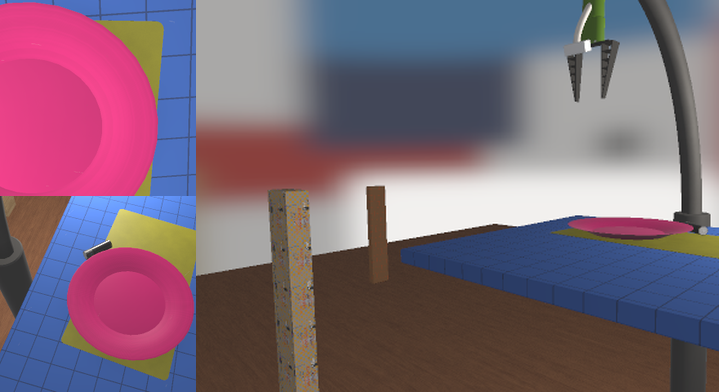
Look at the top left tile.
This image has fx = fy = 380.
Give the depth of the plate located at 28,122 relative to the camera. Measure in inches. ~16.0 inches
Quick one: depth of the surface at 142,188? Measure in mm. ~448 millimetres
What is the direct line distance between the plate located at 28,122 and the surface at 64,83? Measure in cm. ~5.8 centimetres
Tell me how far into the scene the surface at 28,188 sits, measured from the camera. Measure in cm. ~42.9 centimetres
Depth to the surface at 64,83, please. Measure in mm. ~399 millimetres
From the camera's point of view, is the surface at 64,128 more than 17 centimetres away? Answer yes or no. yes
